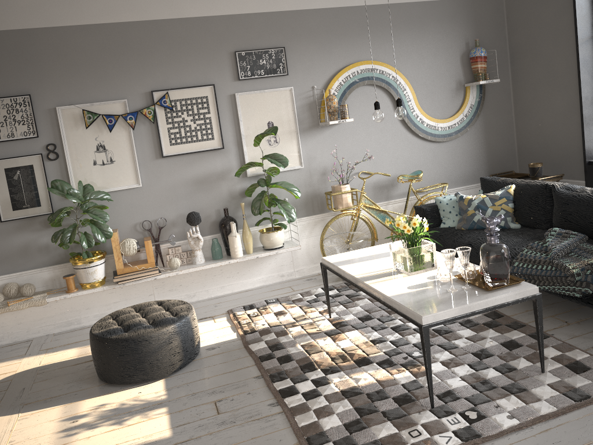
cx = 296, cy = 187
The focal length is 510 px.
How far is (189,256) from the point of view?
4754 millimetres

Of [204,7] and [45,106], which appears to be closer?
[45,106]

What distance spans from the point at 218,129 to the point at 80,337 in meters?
2.17

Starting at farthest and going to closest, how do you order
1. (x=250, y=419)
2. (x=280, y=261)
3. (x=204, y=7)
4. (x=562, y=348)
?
(x=280, y=261) → (x=204, y=7) → (x=562, y=348) → (x=250, y=419)

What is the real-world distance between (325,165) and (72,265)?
254 centimetres

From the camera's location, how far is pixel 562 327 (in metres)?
3.34

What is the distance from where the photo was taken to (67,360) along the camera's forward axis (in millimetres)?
3893

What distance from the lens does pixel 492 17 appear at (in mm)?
5670

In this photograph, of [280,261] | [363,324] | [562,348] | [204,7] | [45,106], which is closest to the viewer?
[562,348]

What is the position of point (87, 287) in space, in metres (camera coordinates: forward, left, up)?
(4.34, 1.77, -0.85)

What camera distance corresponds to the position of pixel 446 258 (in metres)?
2.79

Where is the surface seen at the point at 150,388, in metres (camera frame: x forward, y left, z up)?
(3.26, 0.93, -1.28)

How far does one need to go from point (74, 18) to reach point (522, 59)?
14.9 ft

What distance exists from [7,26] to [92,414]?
10.4 ft

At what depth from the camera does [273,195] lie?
4.96 m

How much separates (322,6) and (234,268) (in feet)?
8.93

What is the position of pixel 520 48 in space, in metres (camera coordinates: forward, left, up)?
(5.59, -2.44, 1.51)

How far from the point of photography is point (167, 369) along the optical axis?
11.0ft

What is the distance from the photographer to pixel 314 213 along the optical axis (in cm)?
521

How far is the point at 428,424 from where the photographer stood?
245cm

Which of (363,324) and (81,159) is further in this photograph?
(81,159)

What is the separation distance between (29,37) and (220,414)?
343cm

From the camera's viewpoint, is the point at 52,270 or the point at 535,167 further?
the point at 535,167
